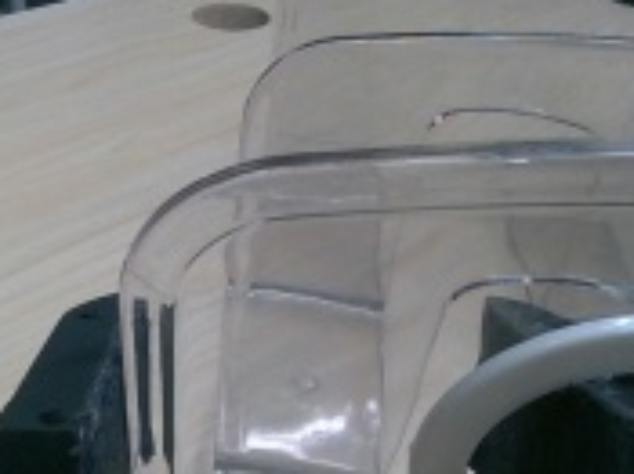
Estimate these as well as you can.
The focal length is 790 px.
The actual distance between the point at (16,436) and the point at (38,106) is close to 34.8 cm.
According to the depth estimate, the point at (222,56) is 45.5 cm from the camera.
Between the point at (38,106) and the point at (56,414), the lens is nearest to the point at (56,414).
